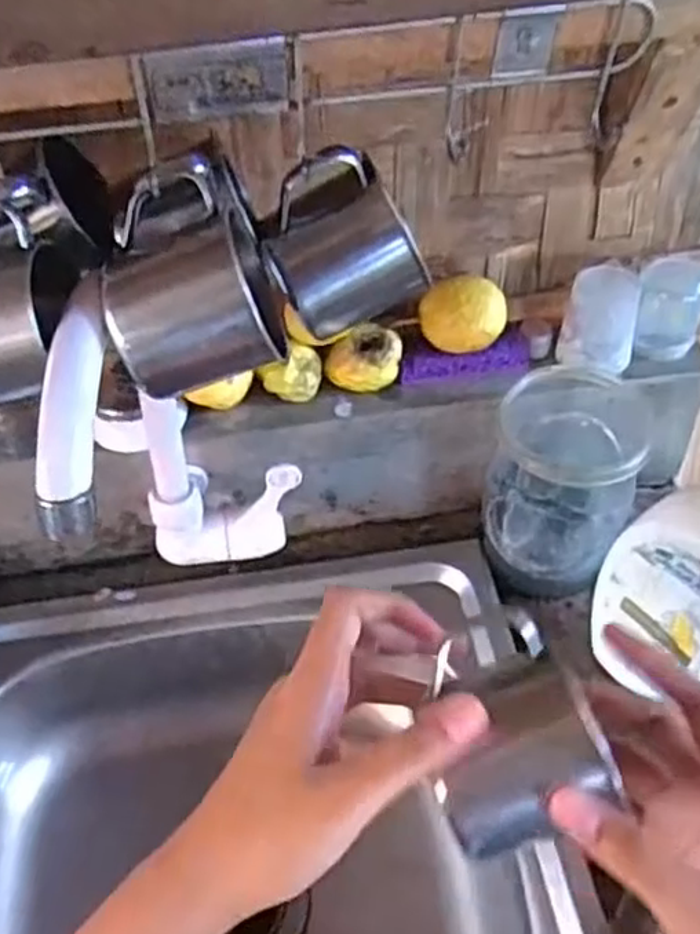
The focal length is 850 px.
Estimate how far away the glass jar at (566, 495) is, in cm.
61.3
